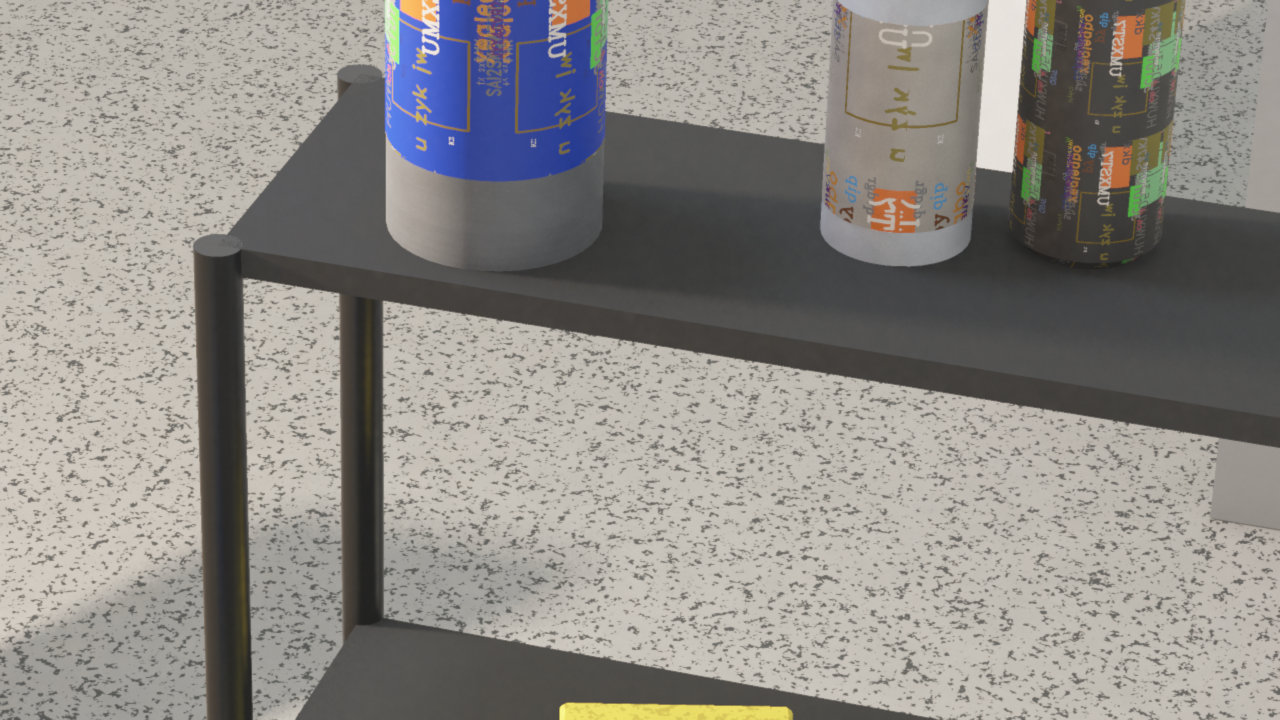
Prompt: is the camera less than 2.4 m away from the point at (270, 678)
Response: no

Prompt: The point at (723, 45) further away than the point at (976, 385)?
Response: yes

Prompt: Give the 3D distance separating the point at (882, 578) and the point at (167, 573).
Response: about 0.7 m

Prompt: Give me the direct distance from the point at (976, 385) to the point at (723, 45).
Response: about 3.4 m

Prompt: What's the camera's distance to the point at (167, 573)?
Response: about 3.9 m

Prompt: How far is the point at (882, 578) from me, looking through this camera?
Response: about 3.9 m

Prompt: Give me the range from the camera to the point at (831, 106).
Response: about 1.6 m

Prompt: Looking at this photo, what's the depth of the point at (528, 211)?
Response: about 1.6 m

